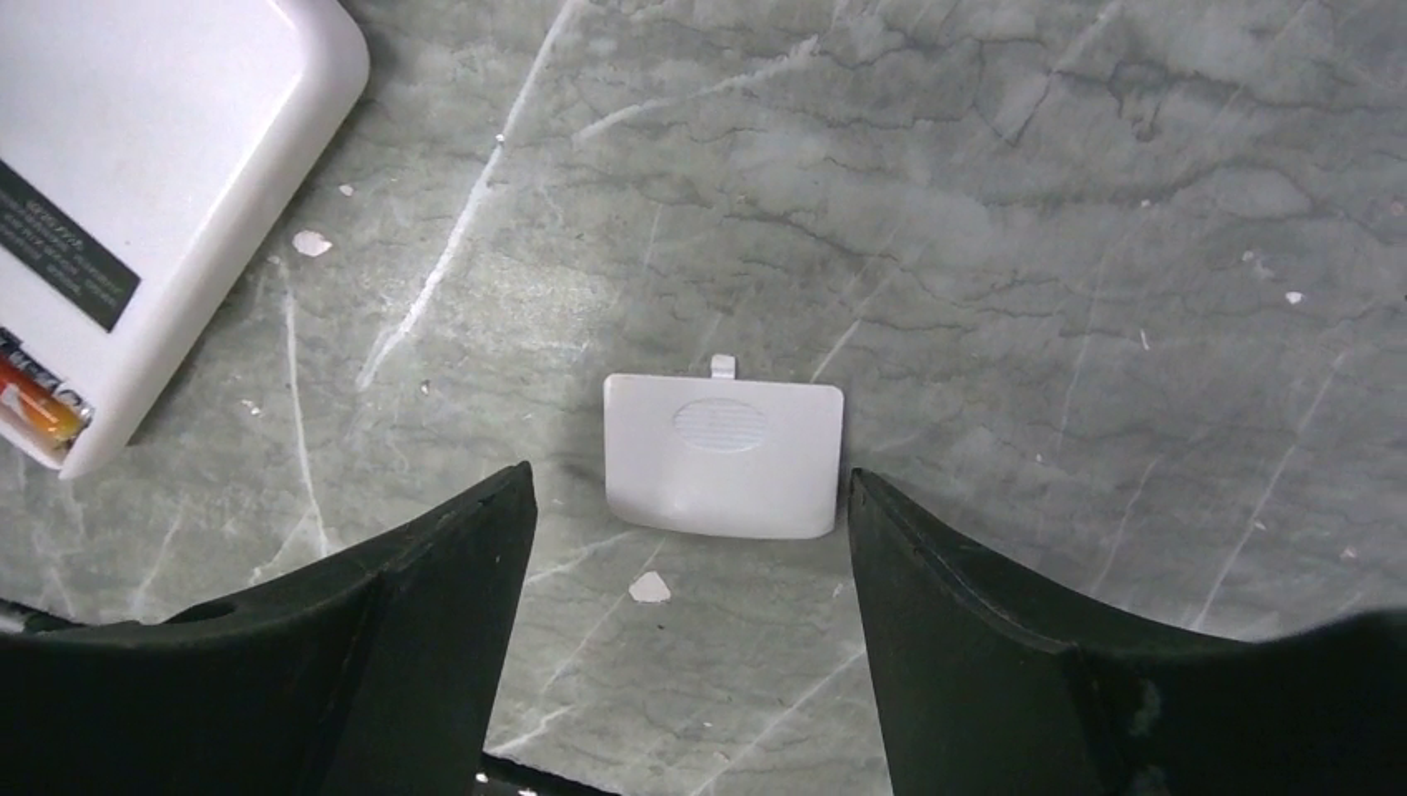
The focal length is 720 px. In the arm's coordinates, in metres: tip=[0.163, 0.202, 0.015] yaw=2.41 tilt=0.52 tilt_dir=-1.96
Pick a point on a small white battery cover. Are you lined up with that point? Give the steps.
Small white battery cover: pixel (720, 443)
Where the gripper would land: (697, 467)
Error right in the picture ≈ 0.005 m
Error up in the picture ≈ 0.006 m
Picture right, in the arm's axes = (cos(yaw), sin(yaw)) = (cos(2.41), sin(2.41)) = (-0.744, 0.668)
Picture up, in the arm's axes = (-sin(yaw), cos(yaw)) = (-0.668, -0.744)
Move = error right × picture right + error up × picture up = 0.005 × (-0.744, 0.668) + 0.006 × (-0.668, -0.744) = (-0.008, -0.001) m
Target = tip + move = (0.163, 0.202) + (-0.008, -0.001) = (0.155, 0.201) m
Distance to move = √((-0.008)² + (-0.001)²) = 0.008 m
Lined up (within 0.02 m)? 0.008 < 0.02, so yes
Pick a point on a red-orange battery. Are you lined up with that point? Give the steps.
Red-orange battery: pixel (27, 398)
Where the gripper would land: (697, 467)
Error right in the picture ≈ -0.151 m
Error up in the picture ≈ 0.011 m
Picture right, in the arm's axes = (cos(yaw), sin(yaw)) = (cos(2.41), sin(2.41)) = (-0.744, 0.668)
Picture up, in the arm's axes = (-sin(yaw), cos(yaw)) = (-0.668, -0.744)
Move = error right × picture right + error up × picture up = -0.151 × (-0.744, 0.668) + 0.011 × (-0.668, -0.744) = (0.105, -0.109) m
Target = tip + move = (0.163, 0.202) + (0.105, -0.109) = (0.268, 0.093) m
Distance to move = √(0.105² + (-0.109)²) = 0.151 m
Lined up (within 0.02 m)? 0.151 ≥ 0.02, so no
